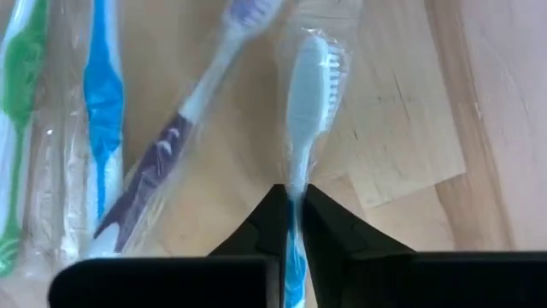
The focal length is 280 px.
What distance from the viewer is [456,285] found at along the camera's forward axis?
3.5cm

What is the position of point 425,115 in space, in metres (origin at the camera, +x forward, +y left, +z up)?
(0.112, -0.062, 0.014)

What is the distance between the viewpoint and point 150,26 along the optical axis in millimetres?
101

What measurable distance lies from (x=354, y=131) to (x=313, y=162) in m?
0.021

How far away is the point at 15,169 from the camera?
11.1cm

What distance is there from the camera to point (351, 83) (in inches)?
4.18

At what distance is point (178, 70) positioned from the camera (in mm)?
106

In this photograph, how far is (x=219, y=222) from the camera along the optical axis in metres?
0.123

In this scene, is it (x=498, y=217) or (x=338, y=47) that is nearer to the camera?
(x=338, y=47)

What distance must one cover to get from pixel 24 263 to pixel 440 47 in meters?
0.193

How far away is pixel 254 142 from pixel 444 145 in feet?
0.261

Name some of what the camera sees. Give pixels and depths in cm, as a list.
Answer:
- wrapped toothbrush [308,85]: 10.3 cm

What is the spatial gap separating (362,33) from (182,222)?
0.348ft

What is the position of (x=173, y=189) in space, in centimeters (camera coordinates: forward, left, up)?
(11.8, 4.1, -1.6)

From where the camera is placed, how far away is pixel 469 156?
118mm

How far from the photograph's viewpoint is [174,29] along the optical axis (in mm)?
102
